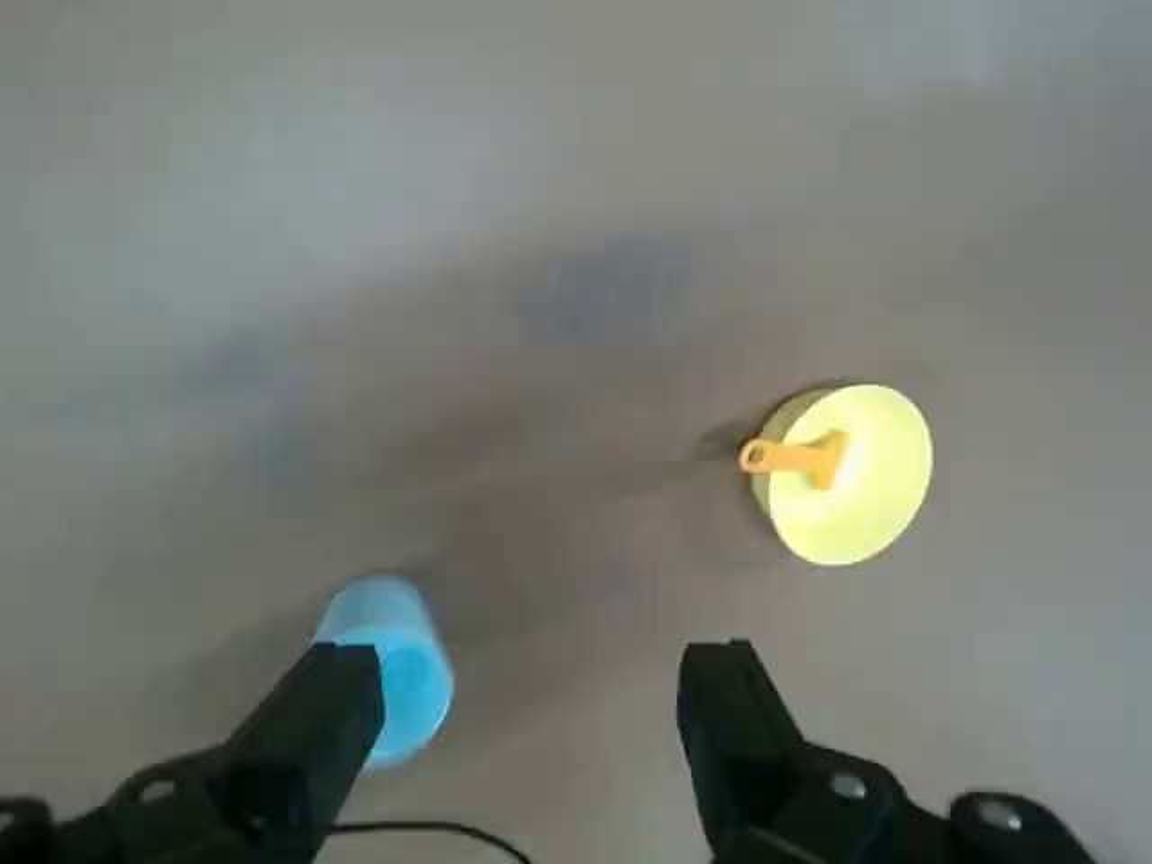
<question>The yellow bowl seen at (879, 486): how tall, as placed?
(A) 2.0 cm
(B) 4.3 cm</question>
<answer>B</answer>
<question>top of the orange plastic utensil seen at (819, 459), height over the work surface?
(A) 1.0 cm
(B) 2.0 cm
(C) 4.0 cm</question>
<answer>C</answer>
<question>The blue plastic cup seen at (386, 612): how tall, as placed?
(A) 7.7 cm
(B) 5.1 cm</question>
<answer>A</answer>
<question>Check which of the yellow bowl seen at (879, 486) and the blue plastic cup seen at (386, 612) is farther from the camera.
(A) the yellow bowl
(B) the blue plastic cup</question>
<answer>A</answer>
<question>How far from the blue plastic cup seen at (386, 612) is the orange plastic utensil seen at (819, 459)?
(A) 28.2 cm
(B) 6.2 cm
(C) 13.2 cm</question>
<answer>A</answer>
